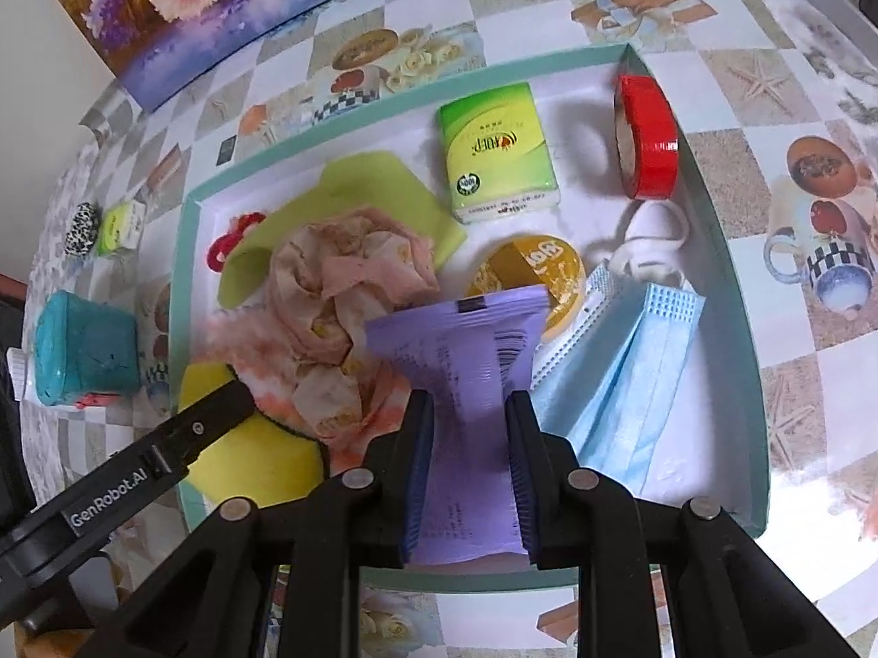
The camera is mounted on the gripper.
**Please work out how wide the green tissue pack is. Give it in millimetres. Number only.**
47

**Which is closer to the camera if you compare the green tissue pack and the purple packet?**
purple packet

**i need the depth for the pink cloth
Give it in millimetres. Number only.**
150

